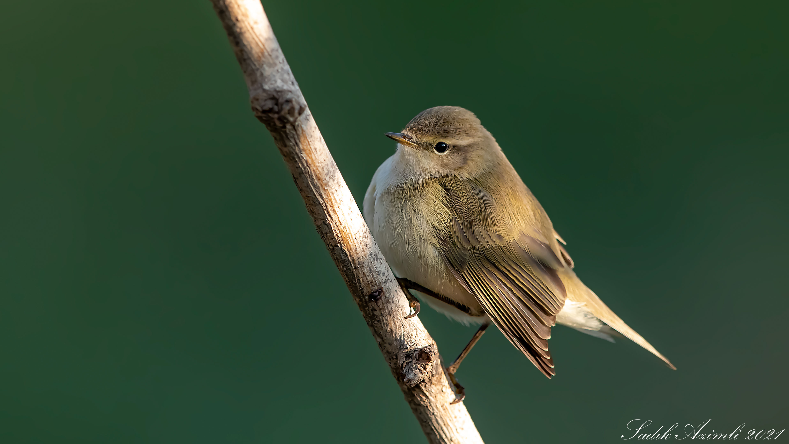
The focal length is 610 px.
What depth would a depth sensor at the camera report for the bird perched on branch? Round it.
approximately 15 cm
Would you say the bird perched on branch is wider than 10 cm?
no
